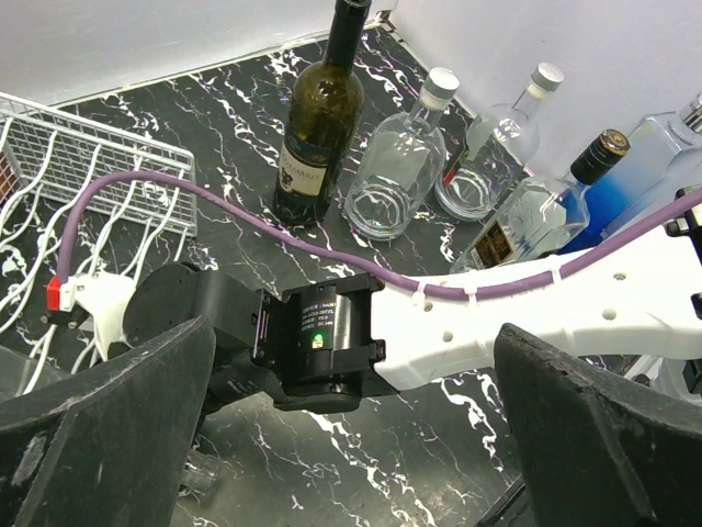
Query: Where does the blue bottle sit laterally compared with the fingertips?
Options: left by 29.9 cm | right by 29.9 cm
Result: right by 29.9 cm
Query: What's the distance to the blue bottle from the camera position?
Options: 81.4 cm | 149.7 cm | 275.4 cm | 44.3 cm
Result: 44.3 cm
